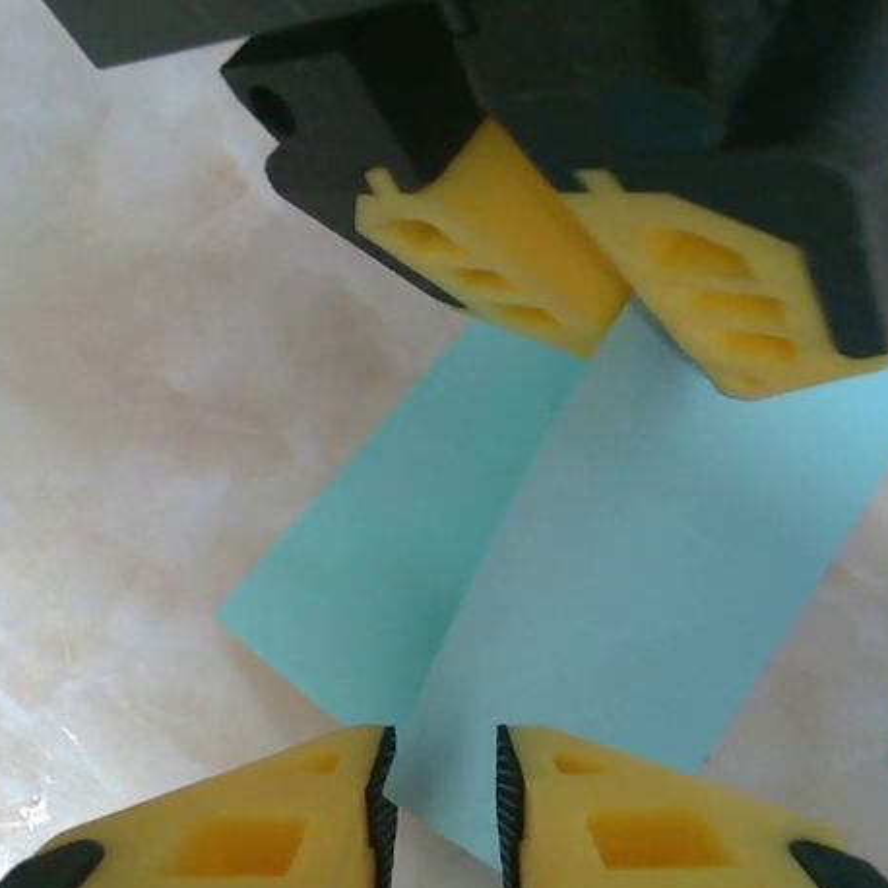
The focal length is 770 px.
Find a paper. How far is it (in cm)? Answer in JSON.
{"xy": [679, 518], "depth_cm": 16.4}
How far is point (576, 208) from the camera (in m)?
0.069
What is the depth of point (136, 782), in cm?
13.5
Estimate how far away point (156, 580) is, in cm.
14.2
